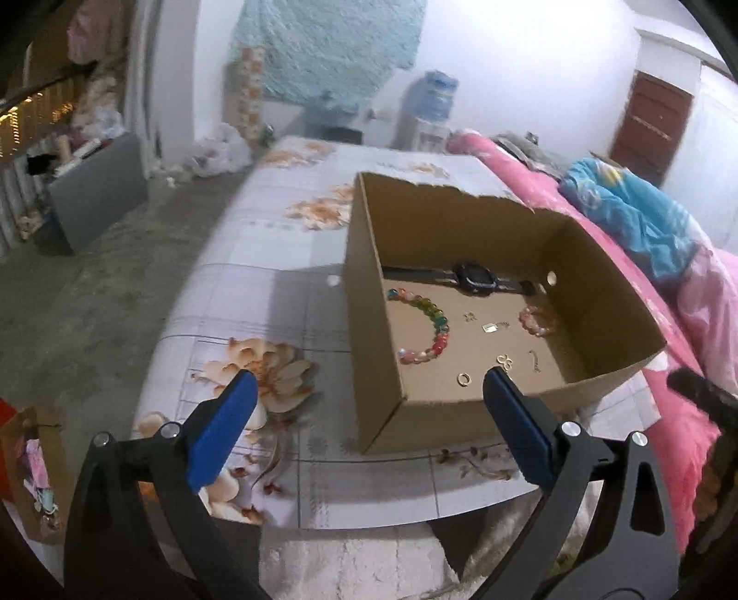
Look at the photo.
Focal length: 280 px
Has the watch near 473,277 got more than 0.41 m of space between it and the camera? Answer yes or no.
no
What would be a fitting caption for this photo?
A robot gripper reaches toward an open cardboard box of jewelry and accessories in a home.
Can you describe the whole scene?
An open cardboard box holding a dark watch, beaded bracelets and small gold-colored trinkets sits on a table with a floral cover. Pink and blue bedding lies to the right, and a water bottle dispenser stands by the far wall. Two dark gripper fingers with blue pads reach in from the bottom of the view.
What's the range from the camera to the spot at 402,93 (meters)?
1.720 m
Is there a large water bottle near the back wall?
Yes, a blue one.
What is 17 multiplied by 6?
It is 102.
